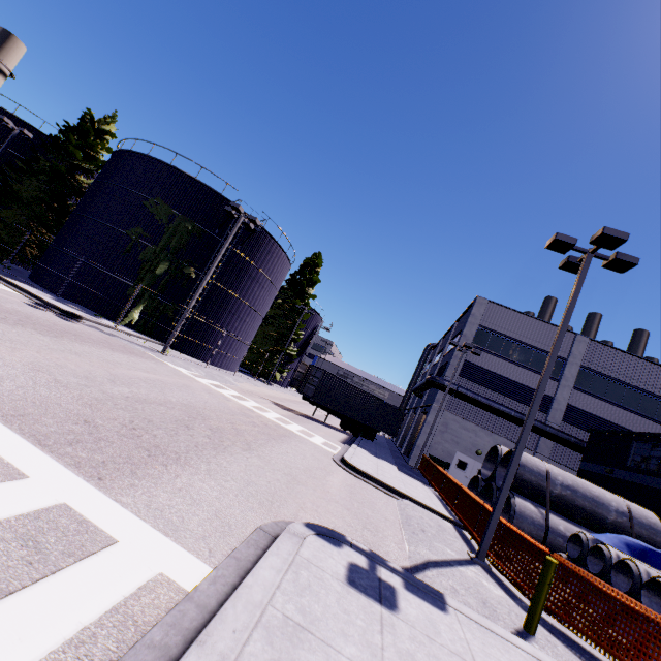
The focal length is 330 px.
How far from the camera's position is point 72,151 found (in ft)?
91.9

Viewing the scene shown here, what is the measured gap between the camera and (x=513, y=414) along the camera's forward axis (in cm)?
2439

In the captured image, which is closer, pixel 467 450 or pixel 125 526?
pixel 125 526

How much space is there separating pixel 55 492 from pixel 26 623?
71.0 inches

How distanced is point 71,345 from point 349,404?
19373 mm

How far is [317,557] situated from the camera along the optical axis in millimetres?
4715

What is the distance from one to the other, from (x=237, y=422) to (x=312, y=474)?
3.56 m

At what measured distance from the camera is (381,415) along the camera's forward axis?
95.8 ft

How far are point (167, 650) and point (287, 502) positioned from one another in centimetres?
447

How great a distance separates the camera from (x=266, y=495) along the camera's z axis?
6770 mm

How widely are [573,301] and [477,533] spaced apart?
8.00 m

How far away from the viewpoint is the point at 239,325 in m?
29.2

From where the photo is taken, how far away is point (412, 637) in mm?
3936

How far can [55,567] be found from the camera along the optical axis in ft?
9.55

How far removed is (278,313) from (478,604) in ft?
122

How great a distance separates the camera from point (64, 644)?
236 centimetres

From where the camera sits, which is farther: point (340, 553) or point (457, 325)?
point (457, 325)

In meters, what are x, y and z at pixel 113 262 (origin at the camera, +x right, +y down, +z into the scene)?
(-15.41, -4.79, 23.42)

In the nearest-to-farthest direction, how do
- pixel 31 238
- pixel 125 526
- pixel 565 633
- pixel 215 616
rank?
pixel 215 616 → pixel 125 526 → pixel 565 633 → pixel 31 238

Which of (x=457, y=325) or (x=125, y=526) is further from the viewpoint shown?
(x=457, y=325)

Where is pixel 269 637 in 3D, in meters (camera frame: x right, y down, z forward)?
(-0.54, 2.72, 2.92)

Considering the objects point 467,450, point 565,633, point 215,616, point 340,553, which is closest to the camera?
point 215,616

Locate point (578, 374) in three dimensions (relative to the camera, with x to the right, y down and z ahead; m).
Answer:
(19.52, 3.45, 25.97)
